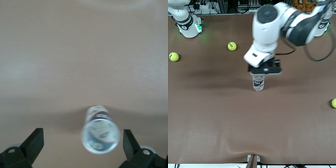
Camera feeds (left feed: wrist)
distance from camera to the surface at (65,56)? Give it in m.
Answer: 0.500 m.
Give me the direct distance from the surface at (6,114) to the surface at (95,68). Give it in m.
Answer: 0.374 m.
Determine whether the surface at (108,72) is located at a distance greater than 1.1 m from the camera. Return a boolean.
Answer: False
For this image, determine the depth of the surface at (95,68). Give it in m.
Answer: 0.494 m.
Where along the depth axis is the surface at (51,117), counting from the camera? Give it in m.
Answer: 0.505 m.
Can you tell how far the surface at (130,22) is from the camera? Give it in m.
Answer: 0.485 m.
